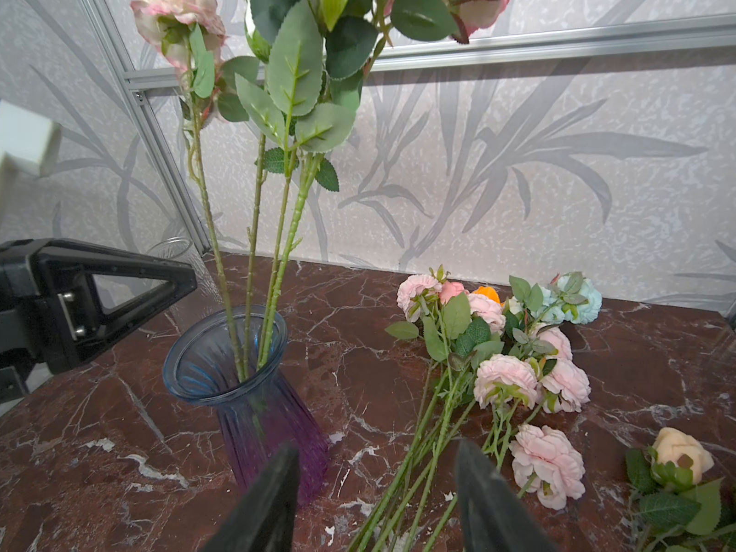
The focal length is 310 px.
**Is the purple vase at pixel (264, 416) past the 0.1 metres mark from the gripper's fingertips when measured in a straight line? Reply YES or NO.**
YES

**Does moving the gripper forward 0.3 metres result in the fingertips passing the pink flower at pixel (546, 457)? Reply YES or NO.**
YES

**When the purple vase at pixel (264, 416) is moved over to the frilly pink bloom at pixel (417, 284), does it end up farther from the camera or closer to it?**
farther

